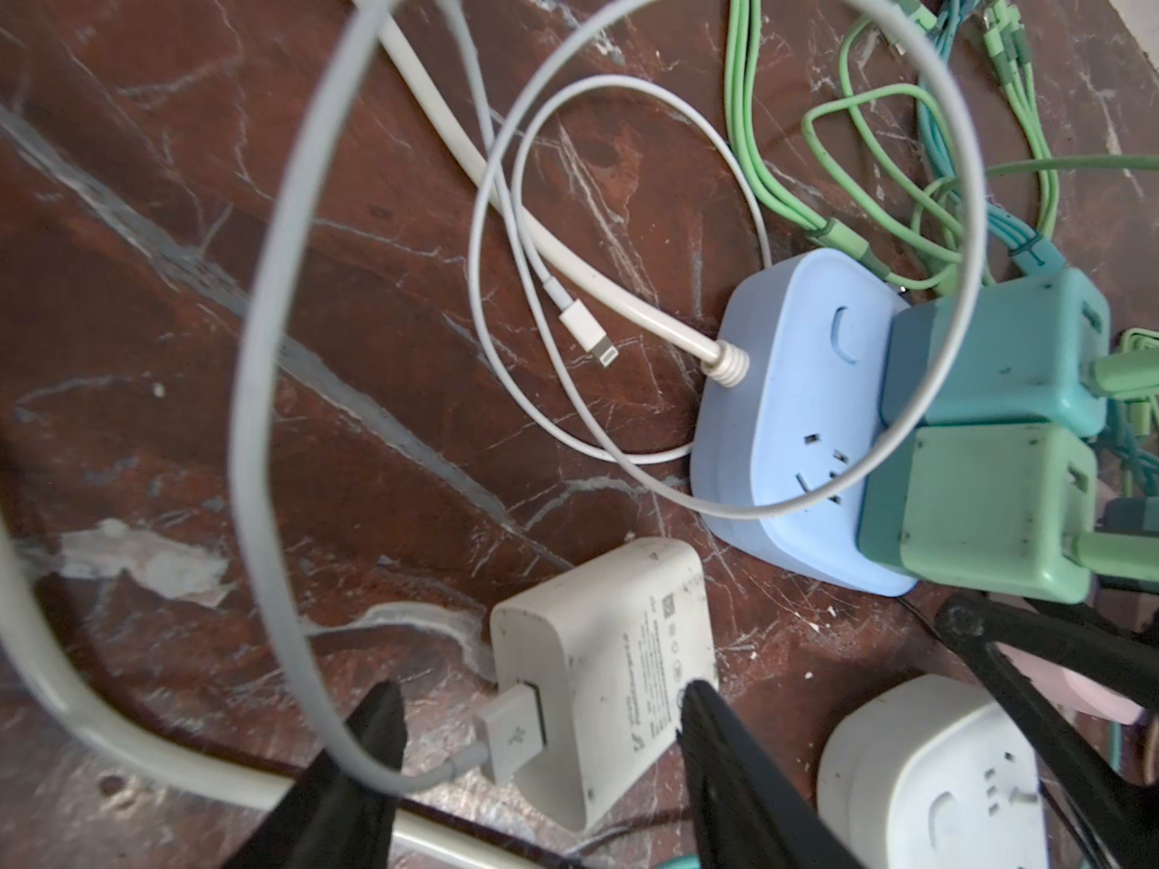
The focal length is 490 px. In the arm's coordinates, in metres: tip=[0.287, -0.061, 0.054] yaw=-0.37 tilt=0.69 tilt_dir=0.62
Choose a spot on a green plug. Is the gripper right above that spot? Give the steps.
Green plug: pixel (980, 511)
Spot straight below the gripper: (518, 692)
Offset right in the image ≈ 0.121 m
Offset up in the image ≈ 0.033 m
Image right, in the arm's axes = (cos(yaw), sin(yaw)) = (cos(-0.37), sin(-0.37)) = (0.932, -0.362)
Image up, in the arm's axes = (-sin(yaw), cos(yaw)) = (0.362, 0.932)
Move = offset right × image right + offset up × image up = 0.121 × (0.932, -0.362) + 0.033 × (0.362, 0.932) = (0.125, -0.013) m
Target = tip + move = (0.287, -0.061) + (0.125, -0.013) = (0.412, -0.074) m
Distance to move = √(0.125² + (-0.013)²) = 0.126 m
Lined up (within 0.02 m)? 0.126 ≥ 0.02, so no
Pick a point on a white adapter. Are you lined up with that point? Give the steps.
White adapter: pixel (611, 661)
Spot straight below the gripper: (518, 692)
Offset right in the image ≈ 0.021 m
Offset up in the image ≈ 0.004 m
Image right, in the arm's axes = (cos(yaw), sin(yaw)) = (cos(-0.37), sin(-0.37)) = (0.932, -0.362)
Image up, in the arm's axes = (-sin(yaw), cos(yaw)) = (0.362, 0.932)
Move = offset right × image right + offset up × image up = 0.021 × (0.932, -0.362) + 0.004 × (0.362, 0.932) = (0.021, -0.004) m
Target = tip + move = (0.287, -0.061) + (0.021, -0.004) = (0.308, -0.065) m
Distance to move = √(0.021² + (-0.004)²) = 0.021 m
Lined up (within 0.02 m)? 0.021 ≥ 0.02, so no
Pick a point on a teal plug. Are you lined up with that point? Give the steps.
Teal plug: pixel (994, 353)
Spot straight below the gripper: (518, 692)
Offset right in the image ≈ 0.134 m
Offset up in the image ≈ 0.075 m
Image right, in the arm's axes = (cos(yaw), sin(yaw)) = (cos(-0.37), sin(-0.37)) = (0.932, -0.362)
Image up, in the arm's axes = (-sin(yaw), cos(yaw)) = (0.362, 0.932)
Move = offset right × image right + offset up × image up = 0.134 × (0.932, -0.362) + 0.075 × (0.362, 0.932) = (0.152, 0.021) m
Target = tip + move = (0.287, -0.061) + (0.152, 0.021) = (0.439, -0.040) m
Distance to move = √(0.152² + 0.021²) = 0.153 m
Lined up (within 0.02 m)? 0.153 ≥ 0.02, so no
